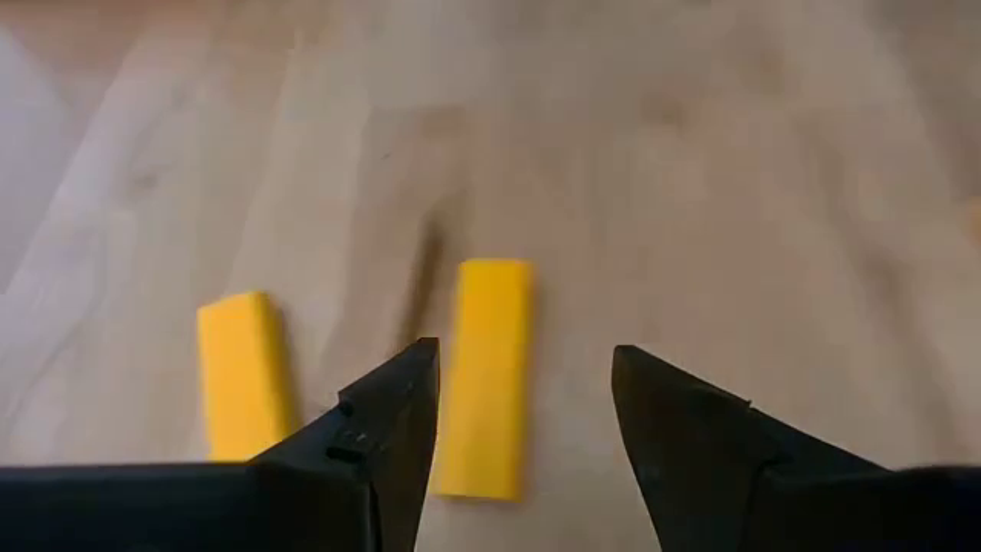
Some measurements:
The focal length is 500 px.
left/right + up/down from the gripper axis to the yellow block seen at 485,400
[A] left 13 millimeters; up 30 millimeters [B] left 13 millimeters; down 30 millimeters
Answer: B
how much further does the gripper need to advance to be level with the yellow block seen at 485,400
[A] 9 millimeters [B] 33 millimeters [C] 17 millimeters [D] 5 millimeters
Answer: B
